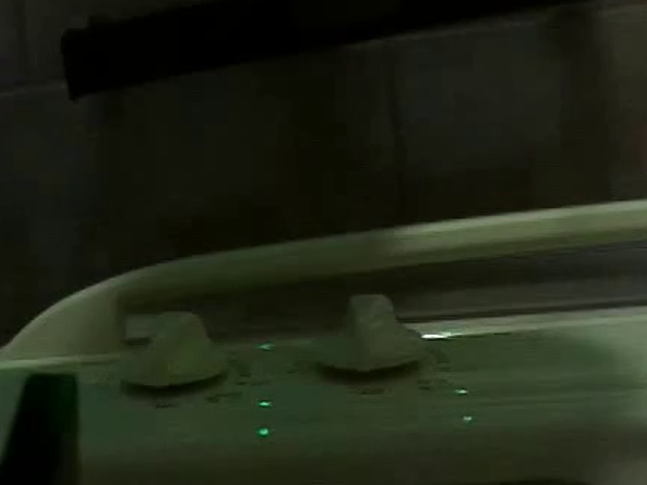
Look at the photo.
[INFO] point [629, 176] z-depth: 1.84 meters
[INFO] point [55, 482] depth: 0.13 meters
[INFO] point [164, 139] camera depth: 1.78 meters
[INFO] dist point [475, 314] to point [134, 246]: 1.21 meters
